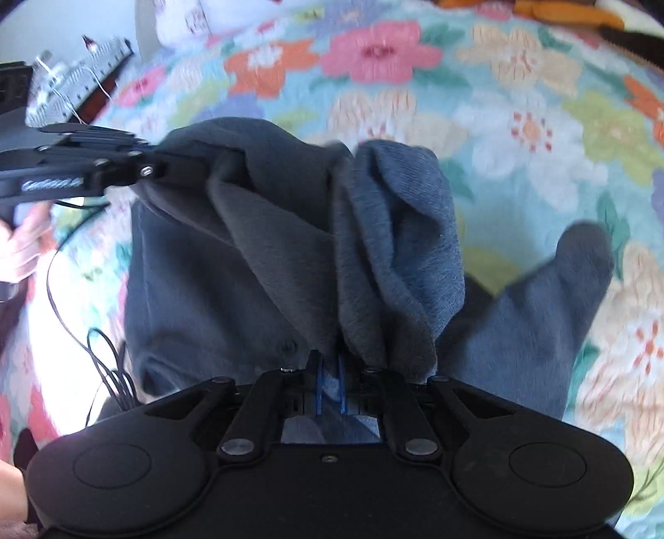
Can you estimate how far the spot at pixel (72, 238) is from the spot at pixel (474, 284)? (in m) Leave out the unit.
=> 0.562
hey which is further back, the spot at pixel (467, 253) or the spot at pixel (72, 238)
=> spot at pixel (72, 238)
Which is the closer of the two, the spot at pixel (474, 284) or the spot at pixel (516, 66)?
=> spot at pixel (474, 284)
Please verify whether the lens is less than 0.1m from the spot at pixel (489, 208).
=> No
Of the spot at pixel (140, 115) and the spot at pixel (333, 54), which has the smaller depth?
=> spot at pixel (333, 54)
